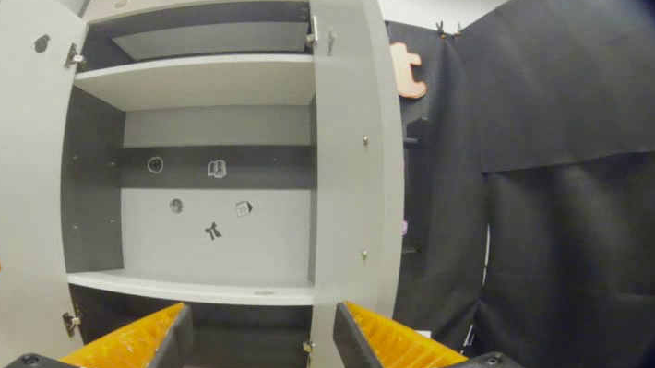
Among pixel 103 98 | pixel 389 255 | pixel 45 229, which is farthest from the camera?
pixel 103 98

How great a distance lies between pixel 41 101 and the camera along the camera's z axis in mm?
108

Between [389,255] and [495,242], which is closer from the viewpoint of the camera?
[389,255]

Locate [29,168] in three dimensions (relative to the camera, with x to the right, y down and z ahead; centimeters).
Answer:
(-16.7, -1.3, 10.4)

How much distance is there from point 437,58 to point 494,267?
355mm

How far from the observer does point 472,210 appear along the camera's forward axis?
1.256 ft

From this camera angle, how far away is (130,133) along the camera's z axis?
0.760 ft

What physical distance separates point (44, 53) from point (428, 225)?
0.436m

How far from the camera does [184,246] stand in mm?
240

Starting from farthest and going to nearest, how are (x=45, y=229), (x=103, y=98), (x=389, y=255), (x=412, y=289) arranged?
1. (x=412, y=289)
2. (x=103, y=98)
3. (x=45, y=229)
4. (x=389, y=255)

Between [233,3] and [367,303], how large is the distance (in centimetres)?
20.8

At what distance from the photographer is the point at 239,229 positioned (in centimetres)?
25.2

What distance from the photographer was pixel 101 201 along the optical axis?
19.3 centimetres

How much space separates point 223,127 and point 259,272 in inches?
6.08

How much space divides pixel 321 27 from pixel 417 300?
37.8 centimetres

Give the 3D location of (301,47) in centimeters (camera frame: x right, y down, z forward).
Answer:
(-1.8, -14.1, 24.4)

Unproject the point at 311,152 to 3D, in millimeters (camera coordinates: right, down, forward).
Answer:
(-14, -32, 264)

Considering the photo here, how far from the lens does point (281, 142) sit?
10.27 inches

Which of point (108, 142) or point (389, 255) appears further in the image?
point (108, 142)

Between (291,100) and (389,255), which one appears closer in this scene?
(389,255)

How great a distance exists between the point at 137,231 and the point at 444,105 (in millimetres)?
424

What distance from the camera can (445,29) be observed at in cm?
41.8

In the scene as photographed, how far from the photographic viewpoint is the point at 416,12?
1.371 feet
